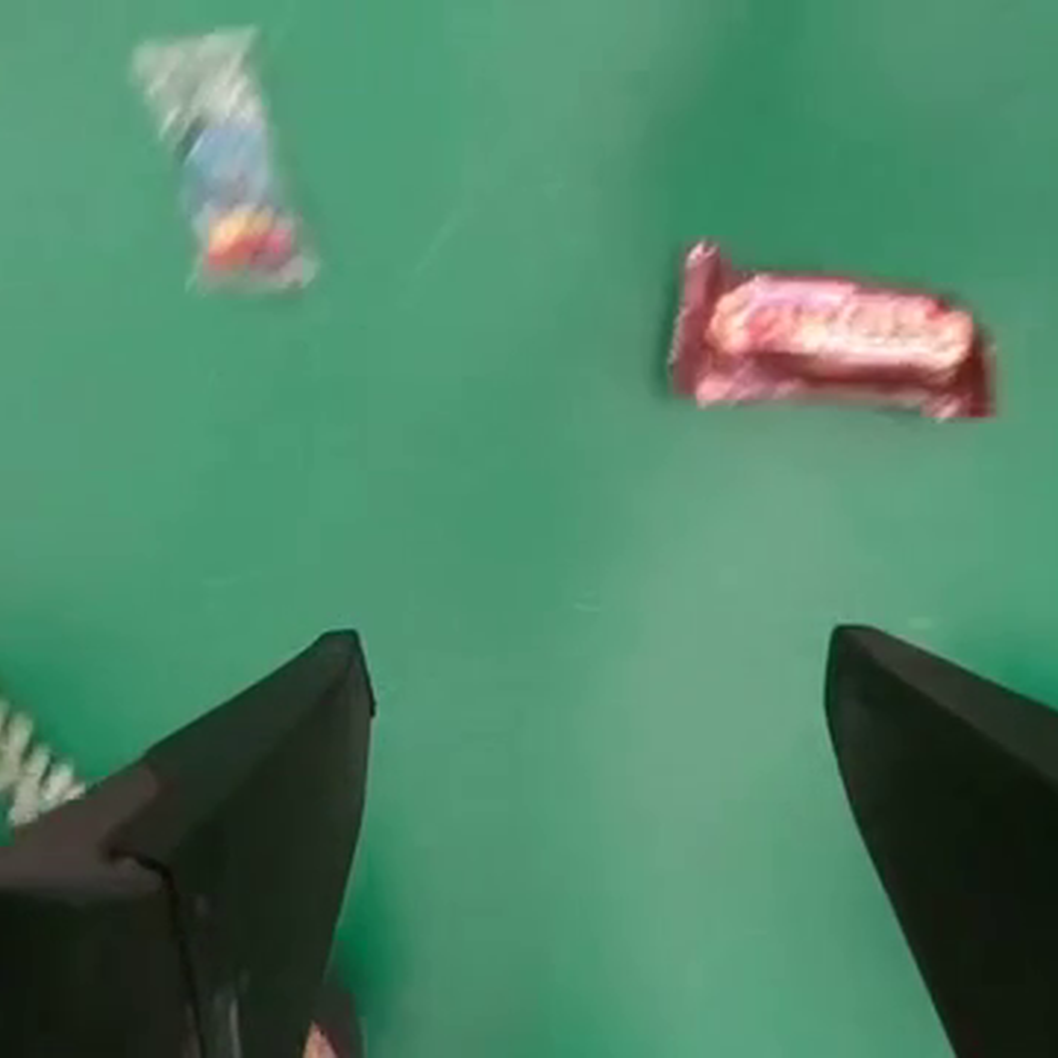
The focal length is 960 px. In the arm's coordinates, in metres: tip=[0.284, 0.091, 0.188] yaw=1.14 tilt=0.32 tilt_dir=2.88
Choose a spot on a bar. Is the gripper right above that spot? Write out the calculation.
Bar: at (833, 336)
Going straight down, the gripper lands at: (572, 560)
Error right in the image ≈ 0.075 m
Error up in the image ≈ 0.066 m
Image right, in the arm's axes = (cos(yaw), sin(yaw)) = (cos(1.14), sin(1.14)) = (0.418, 0.909)
Image up, in the arm's axes = (-sin(yaw), cos(yaw)) = (-0.909, 0.418)
Move = error right · image right + error up · image up = 0.075 · (0.418, 0.909) + 0.066 · (-0.909, 0.418) = (-0.029, 0.096) m
Target = tip + move = (0.284, 0.091) + (-0.029, 0.096) = (0.255, 0.187) m
Length of the move = √((-0.029)² + 0.096²) = 0.100 m
Lined up (within 0.02 m)? 0.100 ≥ 0.02, so no
